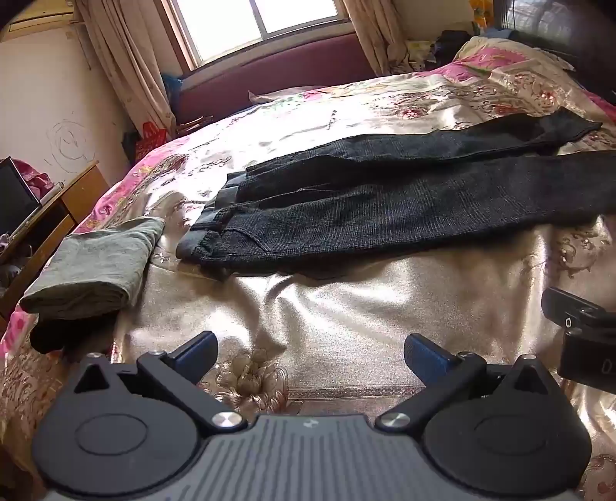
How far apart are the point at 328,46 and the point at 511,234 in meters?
2.187

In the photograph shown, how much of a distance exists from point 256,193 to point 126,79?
2.416 metres

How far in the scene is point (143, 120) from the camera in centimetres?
188.9

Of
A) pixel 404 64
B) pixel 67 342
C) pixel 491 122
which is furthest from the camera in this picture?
pixel 404 64

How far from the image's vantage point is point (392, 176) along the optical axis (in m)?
0.364

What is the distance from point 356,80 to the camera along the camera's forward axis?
1806 millimetres

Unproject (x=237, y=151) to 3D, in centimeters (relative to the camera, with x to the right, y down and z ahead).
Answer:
(-17.9, -29.4, 67.1)

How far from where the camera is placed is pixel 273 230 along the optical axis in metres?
0.326

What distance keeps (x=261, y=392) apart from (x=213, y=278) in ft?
0.547

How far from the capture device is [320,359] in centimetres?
19.2

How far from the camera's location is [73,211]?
3.598 feet

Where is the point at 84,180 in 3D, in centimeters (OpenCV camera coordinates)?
(-123.5, -48.4, 117.0)

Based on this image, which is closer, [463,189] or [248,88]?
[463,189]

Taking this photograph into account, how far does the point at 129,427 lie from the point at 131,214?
2.139ft

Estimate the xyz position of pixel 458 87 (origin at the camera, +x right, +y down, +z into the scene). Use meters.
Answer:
(0.446, -0.537, 0.645)

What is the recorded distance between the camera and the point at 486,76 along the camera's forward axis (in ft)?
2.071

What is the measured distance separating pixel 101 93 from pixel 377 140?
2.634 m

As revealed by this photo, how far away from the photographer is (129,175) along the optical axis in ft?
3.208

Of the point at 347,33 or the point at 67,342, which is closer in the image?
the point at 67,342

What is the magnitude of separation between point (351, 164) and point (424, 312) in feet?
0.810

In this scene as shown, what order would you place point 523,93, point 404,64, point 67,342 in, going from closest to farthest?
point 67,342 < point 523,93 < point 404,64

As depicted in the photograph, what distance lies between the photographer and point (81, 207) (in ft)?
3.774

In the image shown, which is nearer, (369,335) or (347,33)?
(369,335)
